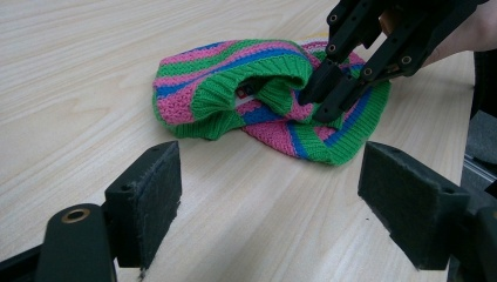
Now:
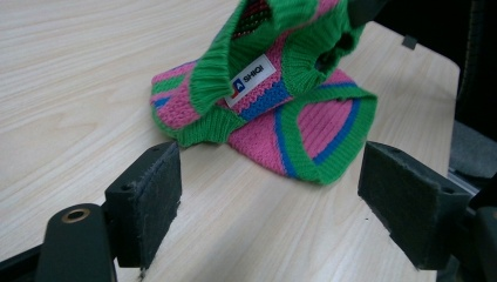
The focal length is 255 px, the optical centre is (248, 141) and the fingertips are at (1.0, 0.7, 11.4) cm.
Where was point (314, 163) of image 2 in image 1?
[325, 145]
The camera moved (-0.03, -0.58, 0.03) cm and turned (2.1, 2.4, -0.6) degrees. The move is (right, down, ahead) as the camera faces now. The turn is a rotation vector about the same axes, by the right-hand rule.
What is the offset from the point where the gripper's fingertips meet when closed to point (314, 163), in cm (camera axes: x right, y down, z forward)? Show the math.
Same point in image 1: (325, 145)
Lens distortion: small
Without the rotation = (325, 145) rotated by (-2.1, -2.4, 0.6) degrees = (313, 155)
Parallax in y = 155 − 163 = -8 px, too small to triangulate
Estimated depth ≈ 19.0 cm
Right of the camera = (x − centre x) × depth / focal length = (314 − 248) × 19.0 / 255 = 4.9 cm
Down from the camera = (y − centre y) × depth / focal length = (163 − 141) × 19.0 / 255 = 1.6 cm
From the fingertips = (right, down, depth) − fingertips = (4.9, 1.6, 19.0) − (1.0, 0.7, 11.4) = (3.9, 0.9, 7.6) cm
If I closed now, would that point be between the fingertips? no
